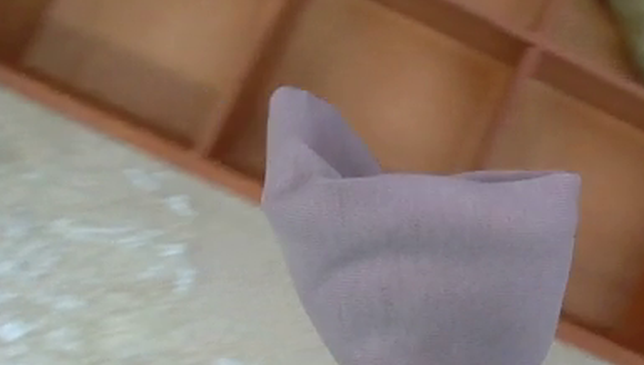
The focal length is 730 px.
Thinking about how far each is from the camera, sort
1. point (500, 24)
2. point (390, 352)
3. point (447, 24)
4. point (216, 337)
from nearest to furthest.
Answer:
point (390, 352) < point (500, 24) < point (447, 24) < point (216, 337)

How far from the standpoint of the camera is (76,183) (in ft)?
0.975

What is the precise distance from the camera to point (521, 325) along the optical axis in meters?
0.107

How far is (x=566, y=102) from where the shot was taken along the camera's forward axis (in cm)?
27.7

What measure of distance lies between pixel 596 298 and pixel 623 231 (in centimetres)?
2.9

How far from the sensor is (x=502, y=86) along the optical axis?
27.9cm

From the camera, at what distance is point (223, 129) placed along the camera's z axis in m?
0.256

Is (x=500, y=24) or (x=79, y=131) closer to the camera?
(x=500, y=24)

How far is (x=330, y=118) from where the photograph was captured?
136 mm

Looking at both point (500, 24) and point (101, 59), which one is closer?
point (500, 24)

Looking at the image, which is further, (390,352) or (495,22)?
(495,22)

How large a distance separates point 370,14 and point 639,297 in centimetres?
15.3

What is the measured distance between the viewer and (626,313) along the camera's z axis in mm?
272

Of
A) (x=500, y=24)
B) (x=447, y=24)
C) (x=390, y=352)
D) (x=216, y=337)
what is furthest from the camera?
(x=216, y=337)

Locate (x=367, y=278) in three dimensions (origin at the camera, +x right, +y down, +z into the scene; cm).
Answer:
(0.7, 1.4, 10.9)

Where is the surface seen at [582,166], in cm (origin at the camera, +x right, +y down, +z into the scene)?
(10.4, -0.6, 27.7)

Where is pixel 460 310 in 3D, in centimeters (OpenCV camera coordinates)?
(2.1, 1.9, 10.6)

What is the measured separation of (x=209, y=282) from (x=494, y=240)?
20.2cm

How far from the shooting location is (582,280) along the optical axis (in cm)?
27.7

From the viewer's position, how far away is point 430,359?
107mm

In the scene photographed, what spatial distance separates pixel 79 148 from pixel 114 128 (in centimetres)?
5.4

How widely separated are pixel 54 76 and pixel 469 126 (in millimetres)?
157

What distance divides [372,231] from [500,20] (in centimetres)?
15.1
